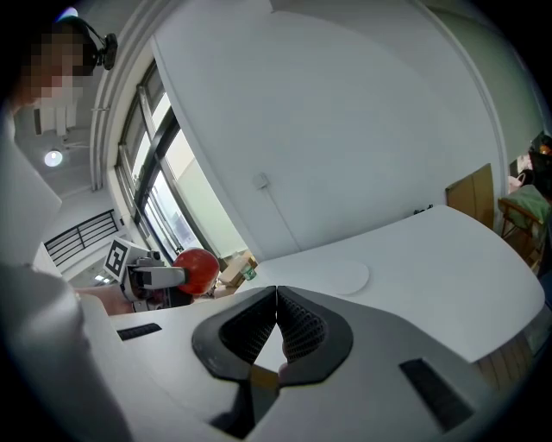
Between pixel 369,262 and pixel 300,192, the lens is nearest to pixel 369,262.
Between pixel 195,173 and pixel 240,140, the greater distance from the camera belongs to pixel 195,173.
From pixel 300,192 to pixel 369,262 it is 49.0 cm.
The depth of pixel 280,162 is 69.4 cm.
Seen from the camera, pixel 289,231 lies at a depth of 83.1 cm.
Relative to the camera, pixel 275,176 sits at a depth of 73.0 cm.
